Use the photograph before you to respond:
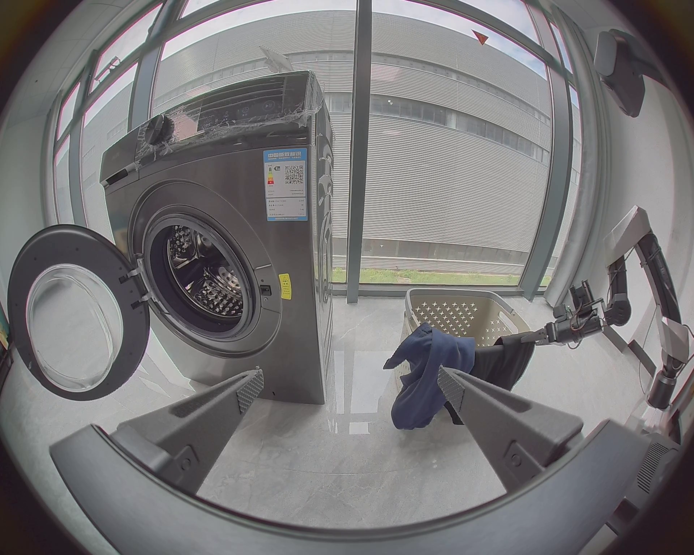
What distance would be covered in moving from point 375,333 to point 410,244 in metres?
0.601

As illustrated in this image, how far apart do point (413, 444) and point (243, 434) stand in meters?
0.538

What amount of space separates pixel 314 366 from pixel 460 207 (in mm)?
1188

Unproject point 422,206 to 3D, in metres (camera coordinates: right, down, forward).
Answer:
(0.452, -0.424, 1.027)

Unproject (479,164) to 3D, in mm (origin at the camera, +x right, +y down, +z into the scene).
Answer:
(818, -691, 891)

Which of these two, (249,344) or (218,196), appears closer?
(218,196)

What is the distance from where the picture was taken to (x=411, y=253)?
3.830ft

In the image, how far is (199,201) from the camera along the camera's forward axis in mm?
272

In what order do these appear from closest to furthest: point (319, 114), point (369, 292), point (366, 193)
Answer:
1. point (319, 114)
2. point (366, 193)
3. point (369, 292)

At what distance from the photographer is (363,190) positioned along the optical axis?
0.846 meters

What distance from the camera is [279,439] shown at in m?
0.447

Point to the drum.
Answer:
(206,278)

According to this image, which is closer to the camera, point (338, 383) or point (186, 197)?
point (186, 197)

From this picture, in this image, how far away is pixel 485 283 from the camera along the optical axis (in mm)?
1288

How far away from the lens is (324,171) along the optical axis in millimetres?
351

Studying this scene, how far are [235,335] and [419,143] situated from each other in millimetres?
1200

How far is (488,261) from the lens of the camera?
1.200 meters

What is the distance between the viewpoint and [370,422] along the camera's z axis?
1.701 ft
